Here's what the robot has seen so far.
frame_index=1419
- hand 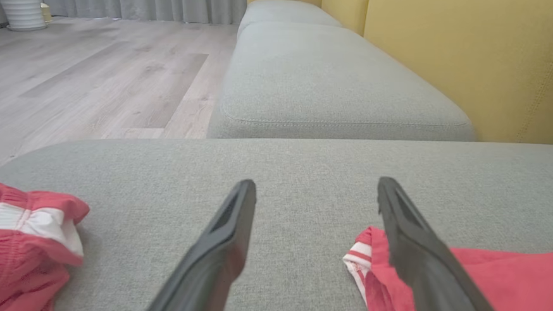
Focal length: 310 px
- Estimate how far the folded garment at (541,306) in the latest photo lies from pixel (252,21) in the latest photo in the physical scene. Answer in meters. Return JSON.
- {"answer_m": 1.65}
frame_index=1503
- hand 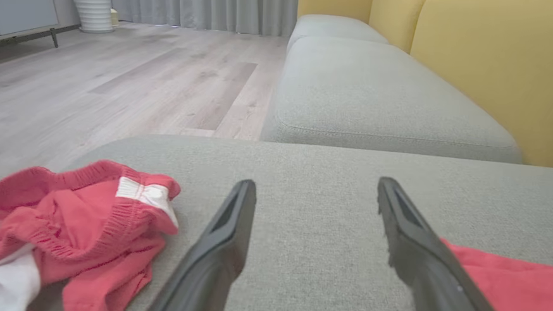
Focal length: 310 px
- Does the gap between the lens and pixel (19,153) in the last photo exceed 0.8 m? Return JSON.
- {"answer": true}
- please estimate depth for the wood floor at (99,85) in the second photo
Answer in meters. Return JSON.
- {"answer_m": 1.77}
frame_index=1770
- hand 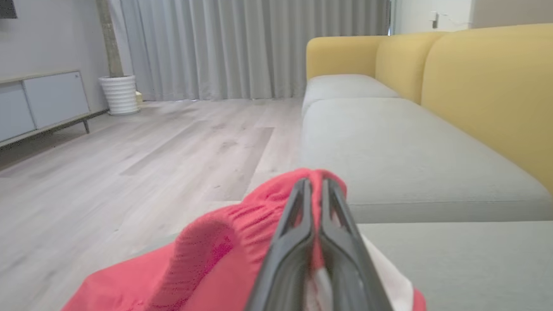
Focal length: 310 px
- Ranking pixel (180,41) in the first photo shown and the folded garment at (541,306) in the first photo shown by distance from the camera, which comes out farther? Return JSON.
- {"answer": "pixel (180,41) in the first photo shown"}
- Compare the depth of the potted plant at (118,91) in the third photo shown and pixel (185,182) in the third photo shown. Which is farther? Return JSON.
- {"answer": "potted plant at (118,91) in the third photo shown"}
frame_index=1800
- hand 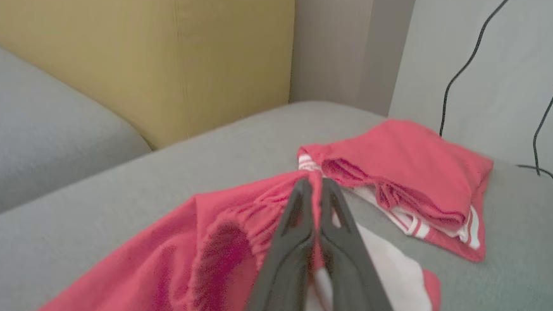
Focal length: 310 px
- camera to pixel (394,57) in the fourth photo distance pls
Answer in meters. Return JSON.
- {"answer_m": 0.75}
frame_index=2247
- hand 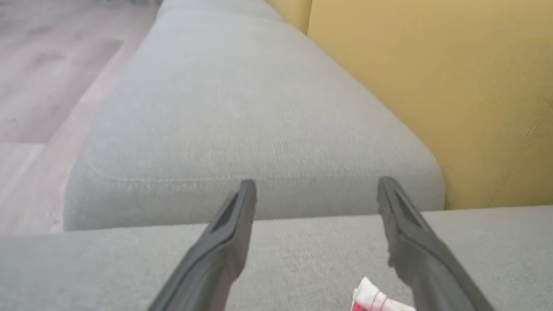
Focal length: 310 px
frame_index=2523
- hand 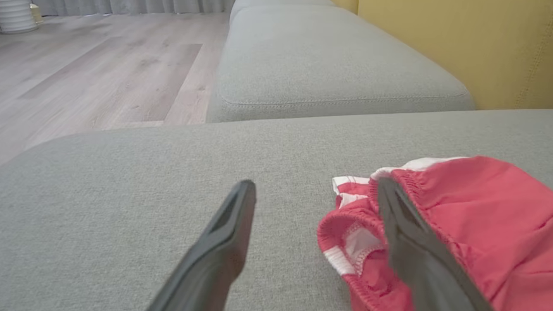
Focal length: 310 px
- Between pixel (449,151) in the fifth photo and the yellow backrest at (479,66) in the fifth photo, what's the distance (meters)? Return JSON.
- {"answer_m": 0.16}
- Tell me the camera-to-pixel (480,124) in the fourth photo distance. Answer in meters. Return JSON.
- {"answer_m": 0.72}
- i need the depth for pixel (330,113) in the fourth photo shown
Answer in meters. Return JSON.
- {"answer_m": 0.55}
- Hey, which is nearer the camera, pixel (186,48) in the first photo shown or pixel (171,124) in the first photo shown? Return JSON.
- {"answer": "pixel (171,124) in the first photo shown"}
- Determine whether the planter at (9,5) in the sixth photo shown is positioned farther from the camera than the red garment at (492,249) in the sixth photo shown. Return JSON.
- {"answer": true}
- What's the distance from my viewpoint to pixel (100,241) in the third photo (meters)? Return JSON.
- {"answer_m": 1.16}
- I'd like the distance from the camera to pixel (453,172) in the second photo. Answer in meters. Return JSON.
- {"answer_m": 0.39}
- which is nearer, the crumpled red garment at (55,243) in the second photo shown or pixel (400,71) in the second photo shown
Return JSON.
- {"answer": "crumpled red garment at (55,243) in the second photo shown"}
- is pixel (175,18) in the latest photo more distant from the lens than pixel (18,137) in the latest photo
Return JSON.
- {"answer": true}
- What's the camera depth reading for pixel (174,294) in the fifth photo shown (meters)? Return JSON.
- {"answer_m": 0.07}
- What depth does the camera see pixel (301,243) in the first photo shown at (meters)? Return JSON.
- {"answer_m": 0.25}
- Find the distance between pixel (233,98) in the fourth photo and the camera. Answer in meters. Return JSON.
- {"answer_m": 0.59}
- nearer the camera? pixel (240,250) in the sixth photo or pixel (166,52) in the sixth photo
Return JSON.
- {"answer": "pixel (240,250) in the sixth photo"}
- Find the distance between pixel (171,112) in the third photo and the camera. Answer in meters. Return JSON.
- {"answer_m": 3.28}
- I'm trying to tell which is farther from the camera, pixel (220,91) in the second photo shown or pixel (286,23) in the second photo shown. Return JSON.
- {"answer": "pixel (286,23) in the second photo shown"}
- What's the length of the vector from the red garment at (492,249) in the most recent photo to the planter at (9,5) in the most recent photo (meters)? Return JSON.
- {"answer_m": 3.57}
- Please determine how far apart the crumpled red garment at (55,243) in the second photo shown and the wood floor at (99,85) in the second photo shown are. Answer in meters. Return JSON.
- {"answer_m": 1.79}
